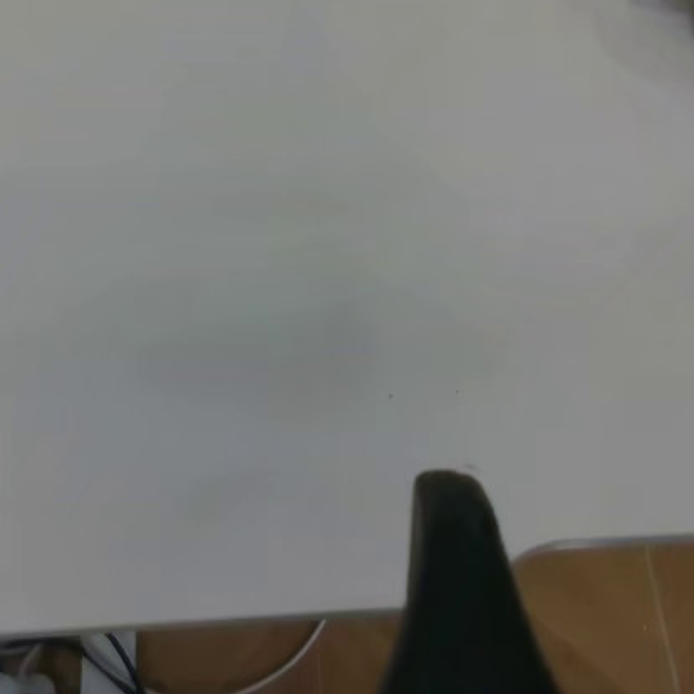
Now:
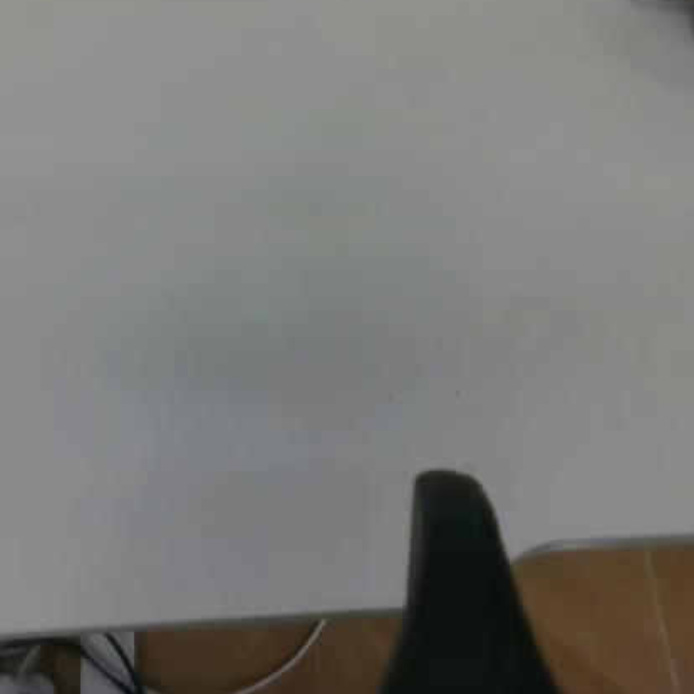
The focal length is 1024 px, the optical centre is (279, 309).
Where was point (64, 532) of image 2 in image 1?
[63, 531]
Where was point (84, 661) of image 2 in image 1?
[85, 661]
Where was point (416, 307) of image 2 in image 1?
[416, 307]
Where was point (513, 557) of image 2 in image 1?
[513, 556]
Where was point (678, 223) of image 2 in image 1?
[678, 223]
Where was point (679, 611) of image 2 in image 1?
[680, 611]
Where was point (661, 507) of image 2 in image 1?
[661, 507]
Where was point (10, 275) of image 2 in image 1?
[10, 275]
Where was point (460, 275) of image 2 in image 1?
[459, 275]
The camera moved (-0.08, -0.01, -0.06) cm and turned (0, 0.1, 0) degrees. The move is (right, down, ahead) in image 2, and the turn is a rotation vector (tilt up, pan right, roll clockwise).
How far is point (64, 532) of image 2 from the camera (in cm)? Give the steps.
Same point in image 1: (63, 531)
Lens distortion: small
With the camera's turn undone = (63, 531) rotated by (0, -0.1, 0) degrees = (61, 531)
Shift in x = 61 − 64 = -3 px, too small to triangulate
Estimated depth ≈ 45.6 cm
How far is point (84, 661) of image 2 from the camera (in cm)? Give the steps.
Same point in image 1: (85, 661)
Lens distortion: small
With the camera's turn undone = (85, 661) rotated by (0, -0.1, 0) degrees = (83, 661)
Shift in x = 83 − 84 = -1 px, too small to triangulate
Estimated depth ≈ 131.3 cm
